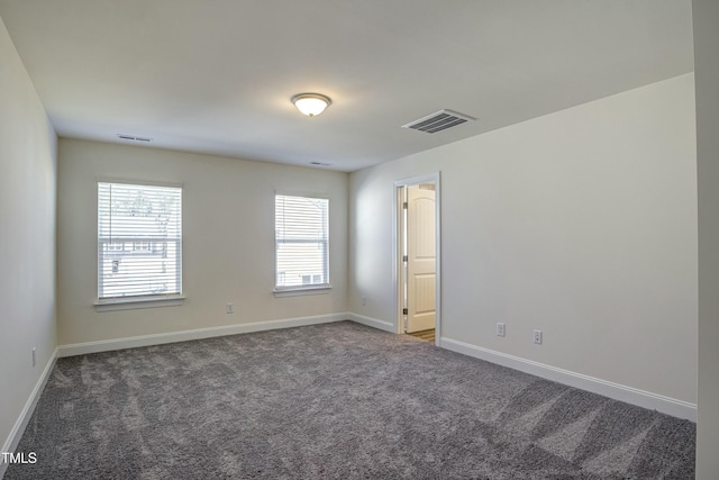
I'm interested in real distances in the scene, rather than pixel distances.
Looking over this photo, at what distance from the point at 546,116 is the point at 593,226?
42.6 inches

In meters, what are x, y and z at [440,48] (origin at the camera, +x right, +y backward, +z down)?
(0.49, -2.33, -1.16)

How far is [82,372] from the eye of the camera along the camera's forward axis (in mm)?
3643

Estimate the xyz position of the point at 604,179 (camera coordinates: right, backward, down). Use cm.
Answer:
(197, -309, -49)

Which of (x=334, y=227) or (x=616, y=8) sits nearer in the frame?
(x=616, y=8)

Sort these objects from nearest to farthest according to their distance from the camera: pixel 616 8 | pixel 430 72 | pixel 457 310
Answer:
pixel 616 8 → pixel 430 72 → pixel 457 310

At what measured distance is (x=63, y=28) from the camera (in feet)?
6.90

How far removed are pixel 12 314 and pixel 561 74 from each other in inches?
152

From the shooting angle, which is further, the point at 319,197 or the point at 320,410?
the point at 319,197

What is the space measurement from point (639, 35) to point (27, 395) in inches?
177

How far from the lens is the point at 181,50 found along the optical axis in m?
2.32

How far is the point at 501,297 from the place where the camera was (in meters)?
3.90

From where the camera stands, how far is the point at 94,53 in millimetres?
2375

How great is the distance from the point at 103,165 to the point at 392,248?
3653mm

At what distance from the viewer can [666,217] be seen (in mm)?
2756

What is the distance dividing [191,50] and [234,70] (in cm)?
32

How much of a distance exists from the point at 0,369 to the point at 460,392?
2995 millimetres

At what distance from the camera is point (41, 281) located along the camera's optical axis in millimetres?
3252

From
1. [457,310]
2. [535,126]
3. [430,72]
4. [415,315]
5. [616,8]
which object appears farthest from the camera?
[415,315]

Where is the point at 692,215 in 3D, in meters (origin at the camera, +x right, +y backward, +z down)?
(2.28, -2.64, -0.17)

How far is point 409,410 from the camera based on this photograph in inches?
110

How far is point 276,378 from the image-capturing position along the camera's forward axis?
3.50 m

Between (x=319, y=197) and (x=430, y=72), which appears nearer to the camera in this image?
(x=430, y=72)
